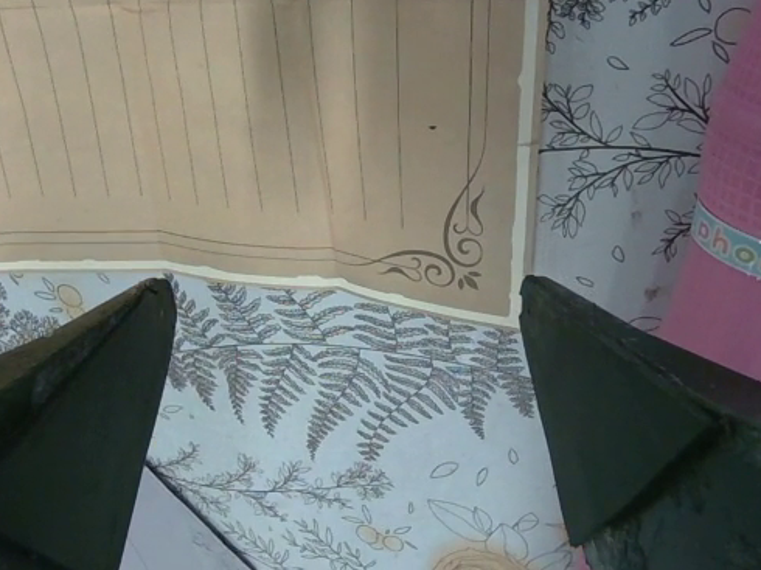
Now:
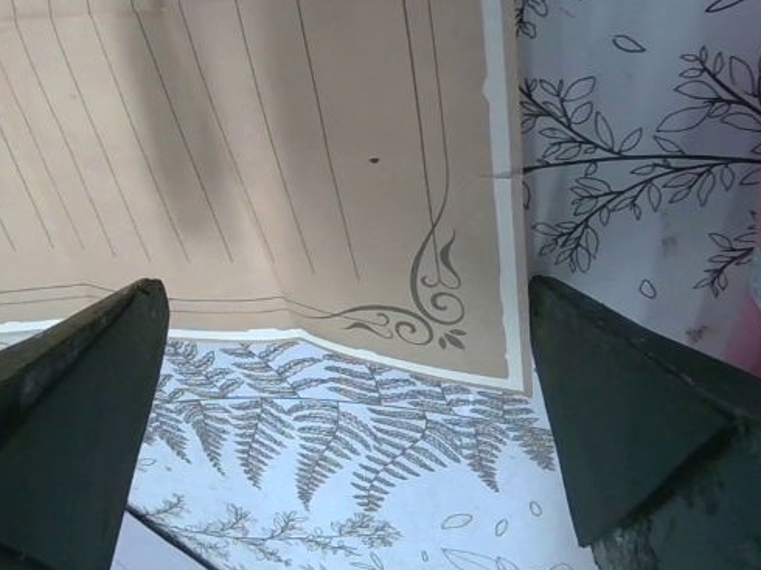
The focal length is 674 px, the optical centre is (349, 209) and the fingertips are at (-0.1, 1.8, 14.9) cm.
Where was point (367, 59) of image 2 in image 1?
[438, 52]
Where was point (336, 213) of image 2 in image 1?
[395, 170]
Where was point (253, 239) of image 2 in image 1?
[320, 194]
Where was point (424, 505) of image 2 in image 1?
[418, 453]
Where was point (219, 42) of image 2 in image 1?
[332, 31]
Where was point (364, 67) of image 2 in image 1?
[435, 57]
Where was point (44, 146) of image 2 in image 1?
[160, 106]
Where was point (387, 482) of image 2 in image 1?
[389, 429]
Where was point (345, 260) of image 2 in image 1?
[394, 210]
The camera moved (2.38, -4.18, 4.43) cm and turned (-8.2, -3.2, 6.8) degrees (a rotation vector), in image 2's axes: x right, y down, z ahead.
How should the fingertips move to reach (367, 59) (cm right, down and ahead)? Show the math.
In image 1: (438, 52)
Lens distortion: small
With the camera's turn undone = (438, 52) rotated by (8.2, 3.2, -6.8) degrees = (455, -68)
Parallax in y = -68 - 59 = -127 px
Pixels from centre = -68 - 209 = -277 px
Depth = (focal length × move down - pixels from centre × move ahead) / parallax = (674 × (-4.18) - (-277) × 4.43) / (-127) = (-2817.32 - (-1227.11)) / (-127) = -1590.21 / (-127) = 12.5 cm
Right of the camera = (x - centre x) × depth / focal length = (367 - 349) × 12.5 / 674 = 0.3 cm
Down from the camera = (y - centre y) × depth / focal length = (59 - 209) × 12.5 / 674 = -2.8 cm
From the fingertips = (right, down, depth) - fingertips = (0.3, -2.8, 12.5) - (-0.1, 1.8, 14.9) = (0.4, -4.6, -2.4) cm
Is that point where the fingertips would close? no
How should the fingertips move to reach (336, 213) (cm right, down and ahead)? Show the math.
In image 1: (395, 170)
Lens distortion: small
With the camera's turn undone = (395, 170) rotated by (8.2, 3.2, -6.8) degrees = (423, 64)
Parallax in y = 64 - 213 = -149 px
Pixels from centre = 64 - 209 = -145 px
Depth = (focal length × move down - pixels from centre × move ahead) / parallax = (674 × (-4.18) - (-145) × 4.43) / (-149) = (-2817.32 - (-642.35)) / (-149) = -2174.97 / (-149) = 14.6 cm
Right of the camera = (x - centre x) × depth / focal length = (336 - 349) × 14.6 / 674 = -0.3 cm
Down from the camera = (y - centre y) × depth / focal length = (213 - 209) × 14.6 / 674 = 0.1 cm
From the fingertips = (right, down, depth) - fingertips = (-0.3, 0.1, 14.6) - (-0.1, 1.8, 14.9) = (-0.2, -1.7, -0.3) cm
Is that point where the fingertips would close? maybe
